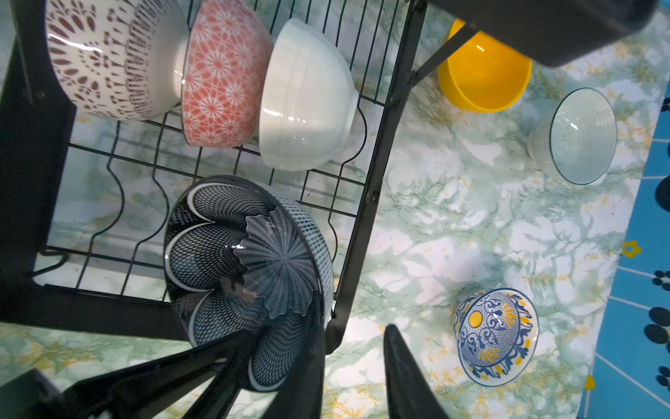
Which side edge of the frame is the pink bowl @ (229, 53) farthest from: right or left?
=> right
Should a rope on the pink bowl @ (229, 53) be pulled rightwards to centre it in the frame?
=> yes
